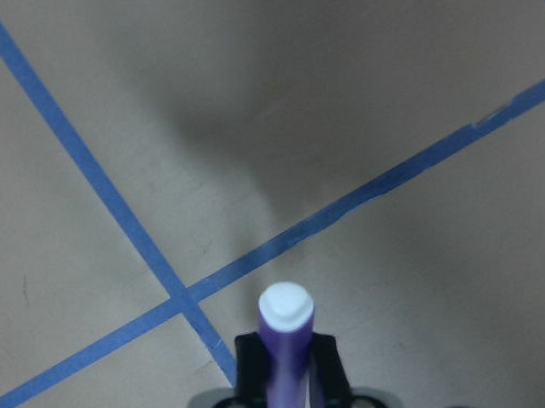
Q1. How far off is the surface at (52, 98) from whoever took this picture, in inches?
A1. Around 9.7 in.

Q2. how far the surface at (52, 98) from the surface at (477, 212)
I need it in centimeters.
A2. Around 22.6 cm.

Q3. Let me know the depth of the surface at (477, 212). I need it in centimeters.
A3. Around 27.4 cm.

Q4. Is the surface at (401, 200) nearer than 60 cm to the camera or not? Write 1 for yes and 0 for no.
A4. 1

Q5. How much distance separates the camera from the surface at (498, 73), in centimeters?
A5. Around 25.6 cm.

